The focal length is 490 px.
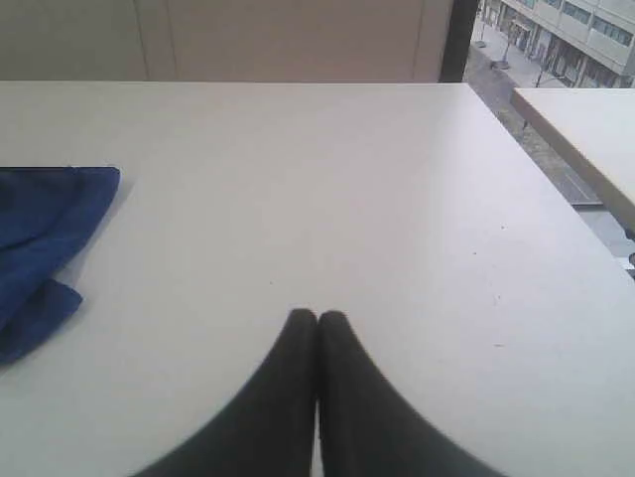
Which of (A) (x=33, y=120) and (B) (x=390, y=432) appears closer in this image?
(B) (x=390, y=432)

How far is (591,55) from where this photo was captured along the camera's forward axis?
7.985 ft

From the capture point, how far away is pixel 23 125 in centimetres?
55.9

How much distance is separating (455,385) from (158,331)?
0.19m

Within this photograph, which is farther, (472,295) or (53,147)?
(53,147)

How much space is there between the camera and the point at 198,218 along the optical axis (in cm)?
42.4

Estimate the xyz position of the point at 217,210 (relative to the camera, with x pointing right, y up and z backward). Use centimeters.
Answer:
(-8.8, 0.7, -43.5)

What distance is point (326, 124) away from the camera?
0.59 metres

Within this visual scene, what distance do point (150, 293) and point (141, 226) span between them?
8.5 centimetres

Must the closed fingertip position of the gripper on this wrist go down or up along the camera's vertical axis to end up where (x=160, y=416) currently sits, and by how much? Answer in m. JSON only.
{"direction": "down", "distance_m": 0.078}

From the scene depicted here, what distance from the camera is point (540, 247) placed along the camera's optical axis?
0.40m

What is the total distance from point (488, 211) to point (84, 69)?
778mm

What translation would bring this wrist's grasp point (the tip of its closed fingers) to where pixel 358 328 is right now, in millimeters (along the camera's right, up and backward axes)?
(29, -42, -208)

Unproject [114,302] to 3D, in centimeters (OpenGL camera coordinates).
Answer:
(-14.0, -5.8, -34.1)

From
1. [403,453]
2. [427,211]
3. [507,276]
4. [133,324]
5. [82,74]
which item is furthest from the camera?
[82,74]

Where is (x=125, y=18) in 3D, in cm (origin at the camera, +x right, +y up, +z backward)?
(-33.3, 34.8, -85.9)

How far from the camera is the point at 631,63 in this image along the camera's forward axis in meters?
2.22

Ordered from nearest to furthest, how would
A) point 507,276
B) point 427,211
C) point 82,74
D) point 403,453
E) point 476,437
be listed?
1. point 403,453
2. point 476,437
3. point 507,276
4. point 427,211
5. point 82,74

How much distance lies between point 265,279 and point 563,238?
25.4 cm

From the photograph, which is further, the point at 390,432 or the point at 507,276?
the point at 507,276

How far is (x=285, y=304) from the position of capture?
0.34 metres

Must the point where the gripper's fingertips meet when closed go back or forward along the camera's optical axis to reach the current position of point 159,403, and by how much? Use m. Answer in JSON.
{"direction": "forward", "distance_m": 0.158}

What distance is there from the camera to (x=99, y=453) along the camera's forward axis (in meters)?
0.25

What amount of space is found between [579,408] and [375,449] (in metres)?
0.27

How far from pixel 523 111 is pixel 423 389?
1.658ft

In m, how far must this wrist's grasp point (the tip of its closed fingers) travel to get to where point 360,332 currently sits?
0.21

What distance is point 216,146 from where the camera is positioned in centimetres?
53.2
